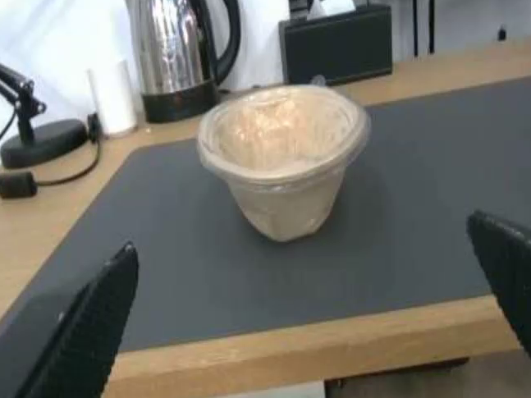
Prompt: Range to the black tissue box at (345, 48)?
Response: About 70.6 cm.

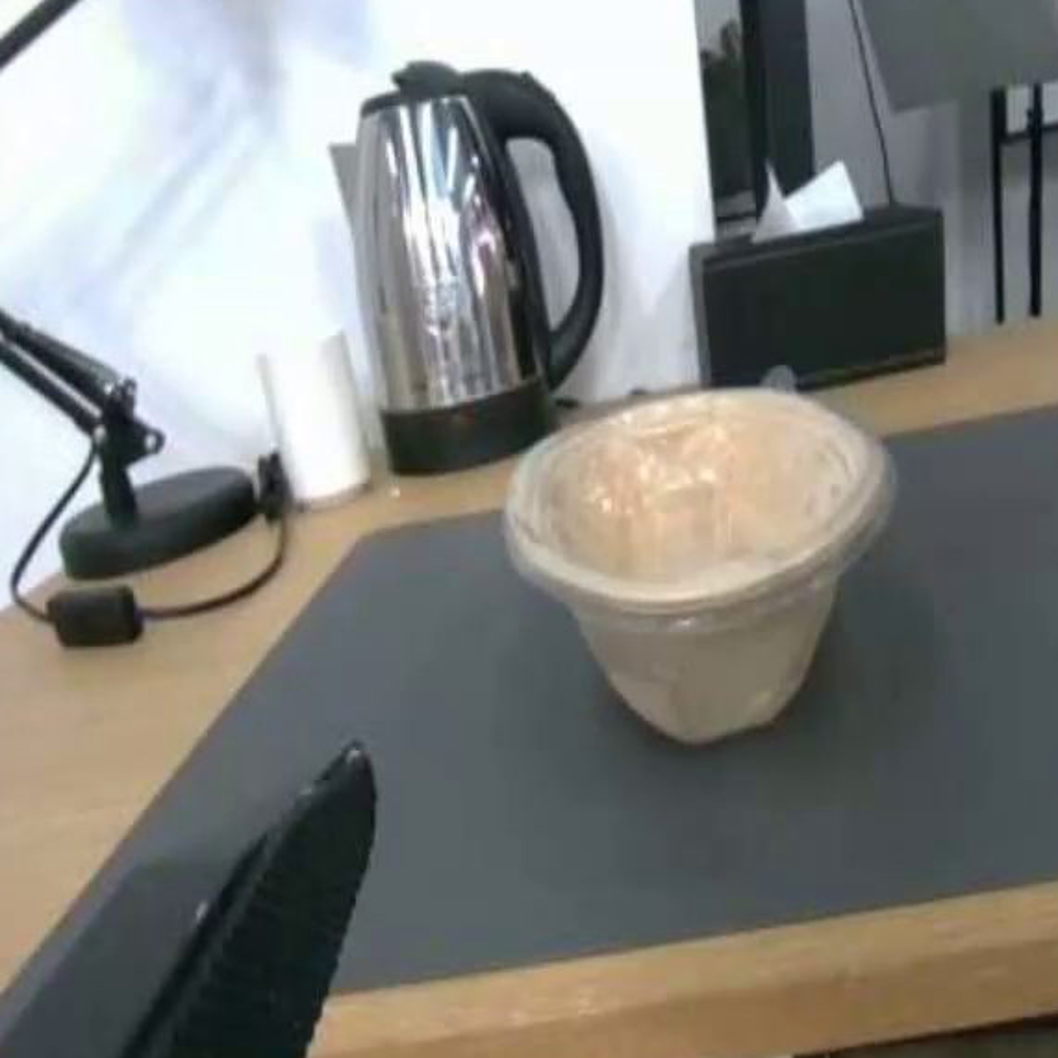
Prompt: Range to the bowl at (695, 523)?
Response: About 41.1 cm.

